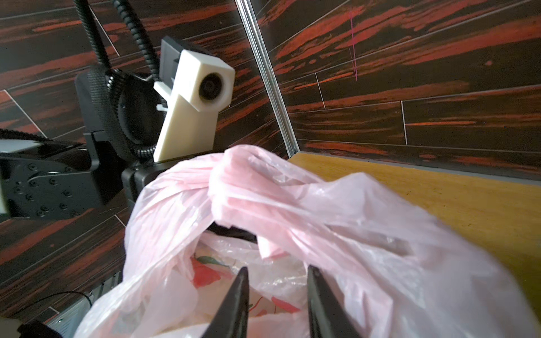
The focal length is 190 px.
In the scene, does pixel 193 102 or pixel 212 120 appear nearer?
pixel 193 102

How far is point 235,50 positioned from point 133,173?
682 mm

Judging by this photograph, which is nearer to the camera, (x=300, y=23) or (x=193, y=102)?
(x=193, y=102)

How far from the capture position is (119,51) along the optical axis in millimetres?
504

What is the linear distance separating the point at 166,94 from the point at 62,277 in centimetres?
69.0

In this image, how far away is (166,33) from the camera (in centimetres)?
55.8

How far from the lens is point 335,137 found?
65.0cm

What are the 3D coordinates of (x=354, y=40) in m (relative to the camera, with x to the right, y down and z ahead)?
(0.182, -0.277, 0.444)

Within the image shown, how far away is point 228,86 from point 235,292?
12.0cm

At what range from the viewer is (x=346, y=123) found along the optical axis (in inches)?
23.04

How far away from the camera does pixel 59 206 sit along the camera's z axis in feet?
0.571

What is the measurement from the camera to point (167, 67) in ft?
0.432

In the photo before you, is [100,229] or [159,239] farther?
[100,229]

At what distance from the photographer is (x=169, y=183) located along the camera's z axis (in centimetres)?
12.1

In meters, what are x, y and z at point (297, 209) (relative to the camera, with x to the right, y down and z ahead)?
(0.010, 0.019, 0.091)

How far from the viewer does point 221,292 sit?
0.390ft

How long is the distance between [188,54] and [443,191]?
47.8 centimetres
